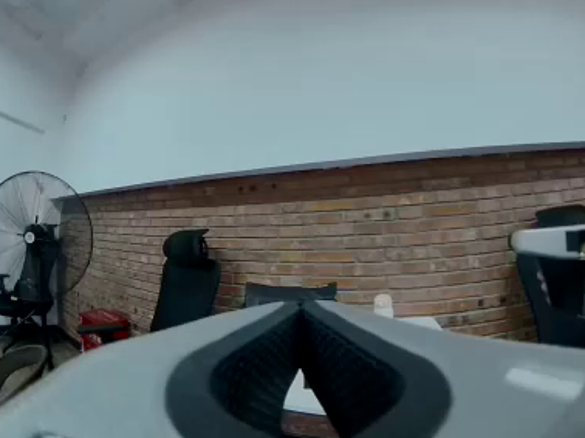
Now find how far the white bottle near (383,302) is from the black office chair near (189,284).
834 mm or so.
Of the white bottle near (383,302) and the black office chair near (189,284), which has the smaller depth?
It looks like the white bottle is nearer.
